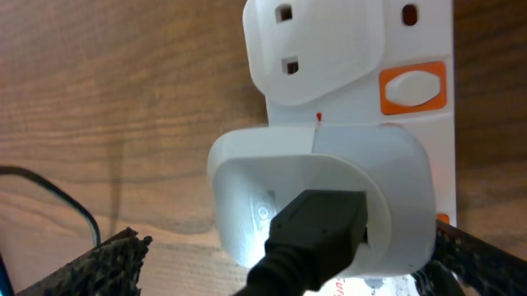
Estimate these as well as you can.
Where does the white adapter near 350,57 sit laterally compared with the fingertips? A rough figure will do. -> 3 cm to the right
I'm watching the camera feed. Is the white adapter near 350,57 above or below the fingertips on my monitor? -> above
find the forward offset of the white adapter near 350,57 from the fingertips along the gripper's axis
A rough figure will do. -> 2 cm
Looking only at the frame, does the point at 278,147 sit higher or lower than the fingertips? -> higher
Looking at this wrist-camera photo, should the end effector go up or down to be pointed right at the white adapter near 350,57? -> up
